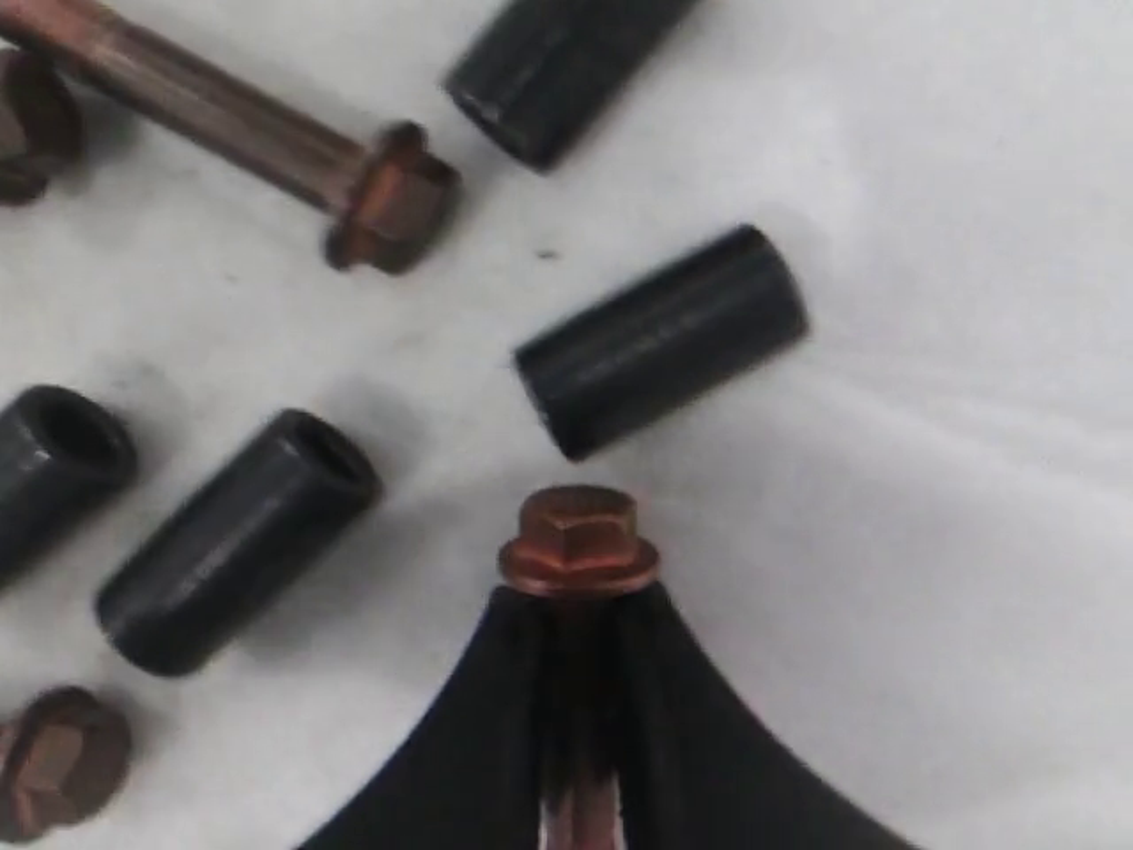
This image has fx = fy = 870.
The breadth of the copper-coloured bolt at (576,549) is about 1.7 centimeters.
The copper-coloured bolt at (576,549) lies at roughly 10.0 centimeters from the camera.
